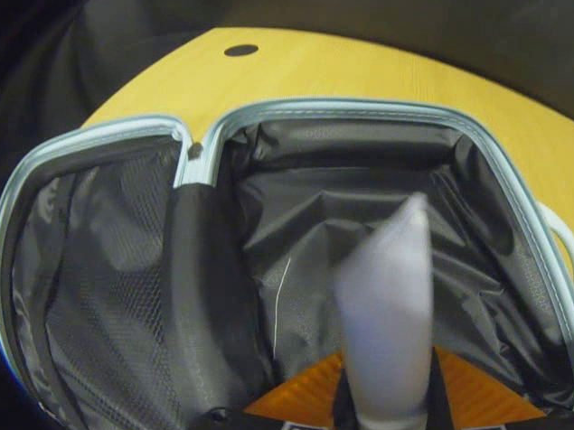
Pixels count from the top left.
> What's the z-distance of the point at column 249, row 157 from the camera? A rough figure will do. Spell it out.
Twenty-two centimetres
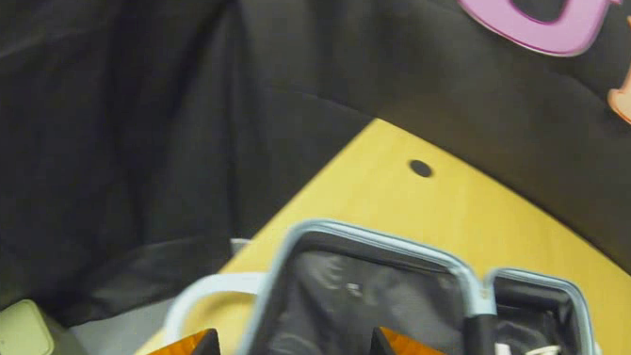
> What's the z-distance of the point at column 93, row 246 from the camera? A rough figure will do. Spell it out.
Fifty-seven centimetres
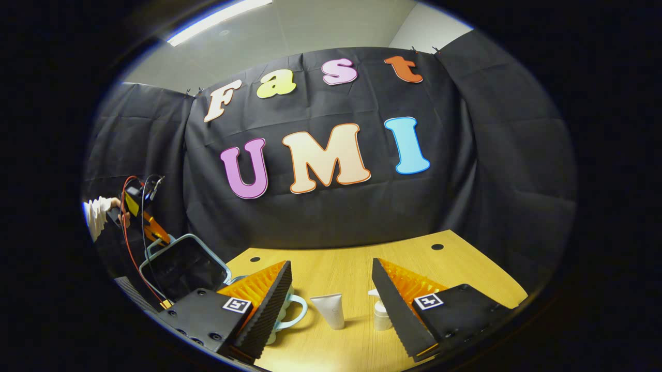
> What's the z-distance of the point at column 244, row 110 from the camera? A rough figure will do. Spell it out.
Eighty centimetres
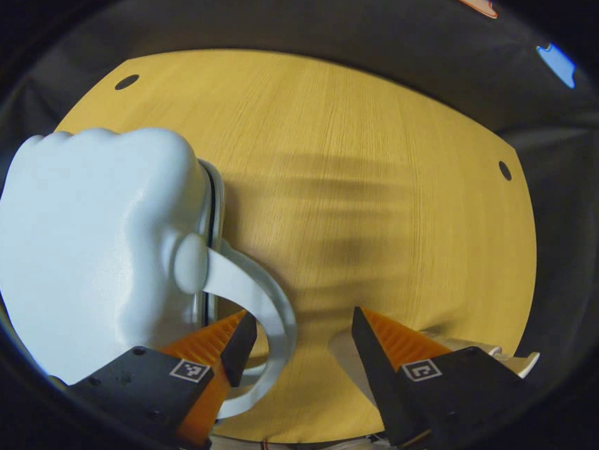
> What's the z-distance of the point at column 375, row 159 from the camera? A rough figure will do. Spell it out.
Twenty-eight centimetres
